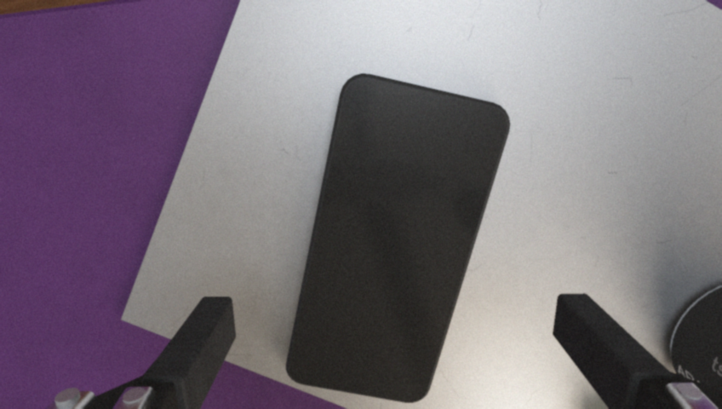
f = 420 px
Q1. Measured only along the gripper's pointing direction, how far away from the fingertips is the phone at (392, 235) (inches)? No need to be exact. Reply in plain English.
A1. Along the tool axis, the phone at (392, 235) sits beyond the tool tip by 2 in.

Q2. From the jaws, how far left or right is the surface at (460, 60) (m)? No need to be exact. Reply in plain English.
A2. The off-center distance of the surface at (460, 60) from the gripper centerline is 0.03 m right.

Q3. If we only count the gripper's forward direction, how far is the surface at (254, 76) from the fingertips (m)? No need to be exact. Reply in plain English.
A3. Looking down the gripper's axis, the fingertips are behind the surface at (254, 76) by 0.06 m.

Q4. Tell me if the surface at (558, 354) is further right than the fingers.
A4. yes

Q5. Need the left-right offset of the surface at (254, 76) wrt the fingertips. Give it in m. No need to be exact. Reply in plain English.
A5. To line the gripper up with the surface at (254, 76), it needs to move 0.06 m left.

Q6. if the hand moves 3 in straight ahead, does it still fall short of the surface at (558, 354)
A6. no

